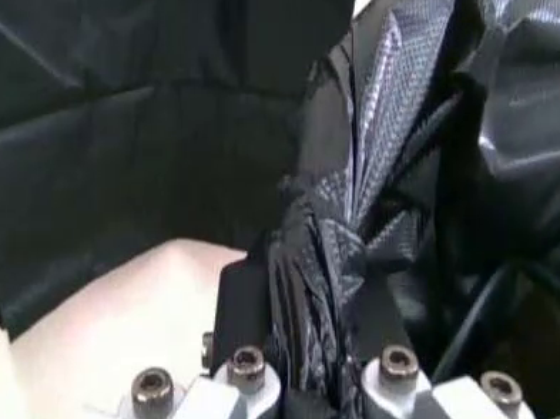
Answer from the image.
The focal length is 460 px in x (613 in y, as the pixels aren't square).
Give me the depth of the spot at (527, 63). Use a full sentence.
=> Measured from the camera, the spot at (527, 63) is 5.0 inches away.
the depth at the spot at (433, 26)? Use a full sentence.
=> Judging by eye, the spot at (433, 26) is 5.0 inches from the camera.
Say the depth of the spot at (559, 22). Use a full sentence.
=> From the lens, the spot at (559, 22) is about 5.1 inches away.
